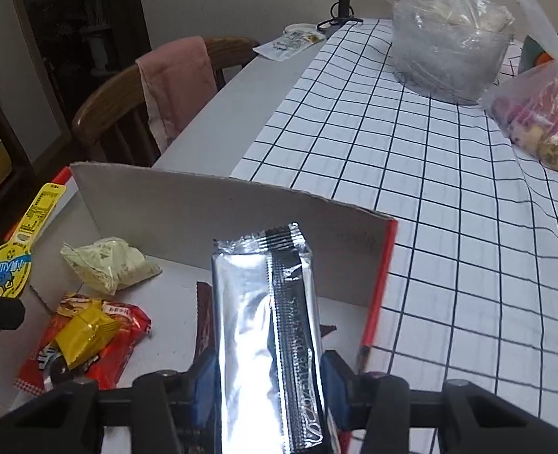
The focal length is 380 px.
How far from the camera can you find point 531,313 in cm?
29.4

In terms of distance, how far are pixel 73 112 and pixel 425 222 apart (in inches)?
101.24

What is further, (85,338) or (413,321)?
(413,321)

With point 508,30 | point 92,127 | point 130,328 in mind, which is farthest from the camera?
point 92,127

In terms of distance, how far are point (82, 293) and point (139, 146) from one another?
46.7 cm

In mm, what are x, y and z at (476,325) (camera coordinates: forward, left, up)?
(292, -173, -82)

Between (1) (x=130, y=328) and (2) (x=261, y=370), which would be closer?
(2) (x=261, y=370)

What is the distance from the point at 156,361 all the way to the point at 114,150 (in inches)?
20.58

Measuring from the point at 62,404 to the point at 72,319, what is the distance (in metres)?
0.208

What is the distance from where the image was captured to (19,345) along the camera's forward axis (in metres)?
0.259

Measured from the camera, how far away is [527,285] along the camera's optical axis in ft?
1.038

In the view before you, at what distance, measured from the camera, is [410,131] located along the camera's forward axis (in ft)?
1.634

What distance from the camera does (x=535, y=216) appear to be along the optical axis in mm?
372

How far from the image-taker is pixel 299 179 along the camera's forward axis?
432mm

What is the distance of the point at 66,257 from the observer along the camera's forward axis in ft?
0.987

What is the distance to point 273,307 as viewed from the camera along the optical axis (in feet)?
0.459

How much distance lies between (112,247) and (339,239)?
0.188 metres

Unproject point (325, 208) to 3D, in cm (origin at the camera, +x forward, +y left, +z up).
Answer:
(25.3, -3.1, 1.2)

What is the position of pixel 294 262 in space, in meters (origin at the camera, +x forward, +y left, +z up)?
(0.152, -0.006, -0.014)

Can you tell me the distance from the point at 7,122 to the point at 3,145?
0.113 meters

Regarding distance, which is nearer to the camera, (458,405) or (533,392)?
(458,405)

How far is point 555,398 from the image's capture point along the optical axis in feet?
0.772

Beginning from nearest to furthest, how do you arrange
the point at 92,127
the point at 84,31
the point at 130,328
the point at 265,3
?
1. the point at 130,328
2. the point at 92,127
3. the point at 265,3
4. the point at 84,31
